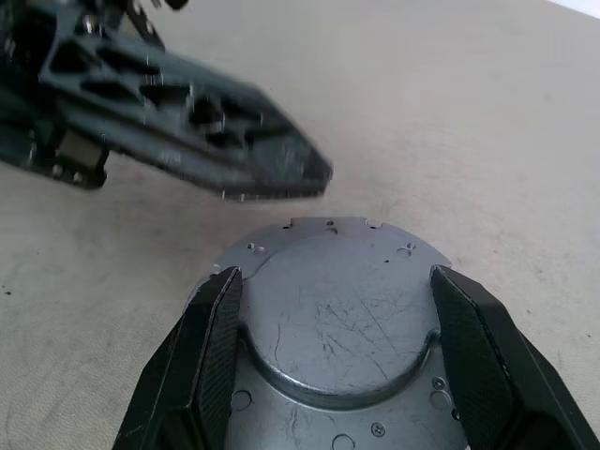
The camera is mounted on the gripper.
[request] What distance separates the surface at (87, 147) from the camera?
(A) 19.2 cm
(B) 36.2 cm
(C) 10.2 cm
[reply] (C) 10.2 cm
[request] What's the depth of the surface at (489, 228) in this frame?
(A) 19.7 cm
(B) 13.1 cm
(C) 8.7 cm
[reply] (A) 19.7 cm
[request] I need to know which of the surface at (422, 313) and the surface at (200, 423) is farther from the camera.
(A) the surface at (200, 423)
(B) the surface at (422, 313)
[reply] (B) the surface at (422, 313)
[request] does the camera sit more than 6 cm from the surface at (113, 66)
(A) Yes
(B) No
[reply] (A) Yes
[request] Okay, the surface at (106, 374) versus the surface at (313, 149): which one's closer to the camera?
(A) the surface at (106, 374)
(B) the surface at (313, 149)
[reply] (B) the surface at (313, 149)
